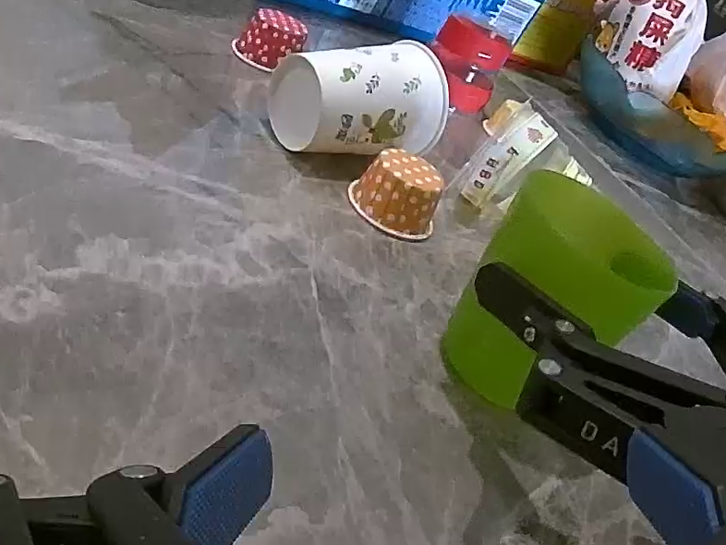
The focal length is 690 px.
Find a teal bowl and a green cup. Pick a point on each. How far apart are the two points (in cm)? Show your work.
Teal bowl: pixel (635, 121), depth ≈ 68.4 cm
Green cup: pixel (584, 275), depth ≈ 23.5 cm
Gap in the image plane ≈ 22.1 cm
Depth gap = 68.4 − 23.5 = 44.9 cm
Distance = √(gap in the image plane² + depth gap²) = √(22.1² + 44.9²) = 50.0 cm
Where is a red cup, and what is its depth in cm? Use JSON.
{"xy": [271, 33], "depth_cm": 40.7}
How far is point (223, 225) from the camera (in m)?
0.28
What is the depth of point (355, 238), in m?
0.32
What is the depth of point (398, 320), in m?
0.29
